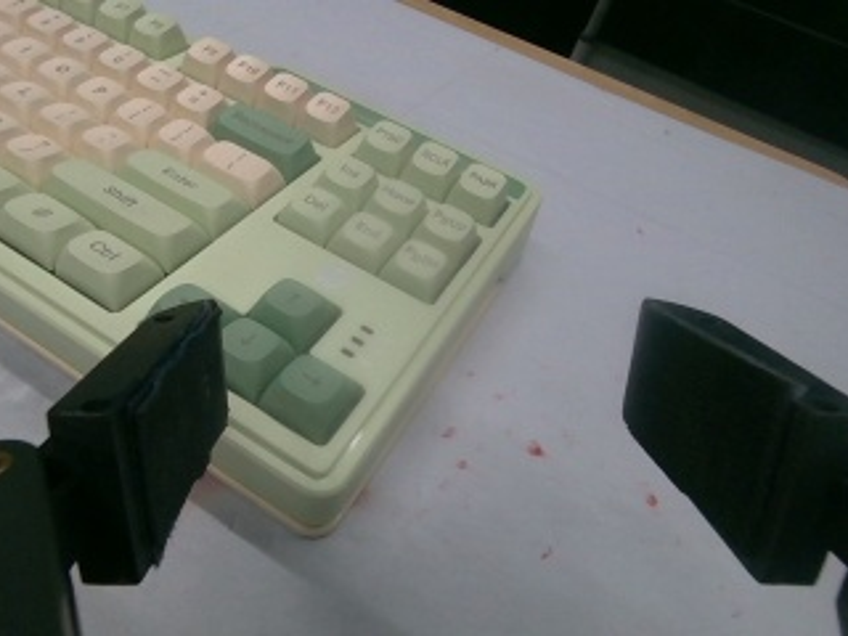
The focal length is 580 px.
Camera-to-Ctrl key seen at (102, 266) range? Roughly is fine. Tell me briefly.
Maybe 15 cm.
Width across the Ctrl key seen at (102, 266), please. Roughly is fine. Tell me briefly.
About 2 cm across.
